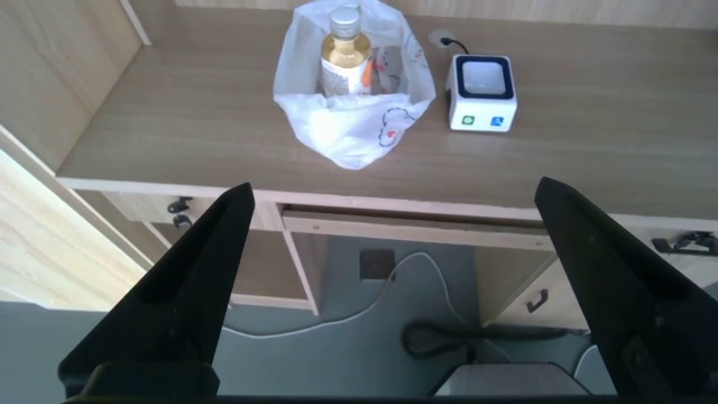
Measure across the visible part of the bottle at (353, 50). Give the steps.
Real span ≈ 6.5 cm
Opposite edges: (323, 52), (371, 49)
Span in the image = √((371 − 323)² + (52 − 49)²) = 48 px
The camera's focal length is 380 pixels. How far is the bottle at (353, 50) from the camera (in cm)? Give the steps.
Depth = focal length × real span / span in the image = 380 × 6.5 / 48 = 51.5 cm
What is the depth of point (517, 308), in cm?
91.6
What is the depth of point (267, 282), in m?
1.107
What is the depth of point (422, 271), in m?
1.234
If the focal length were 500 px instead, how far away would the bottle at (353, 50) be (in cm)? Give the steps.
Depth = focal length × real span / span in the image = 500 × 6.5 / 48 = 67.7 cm
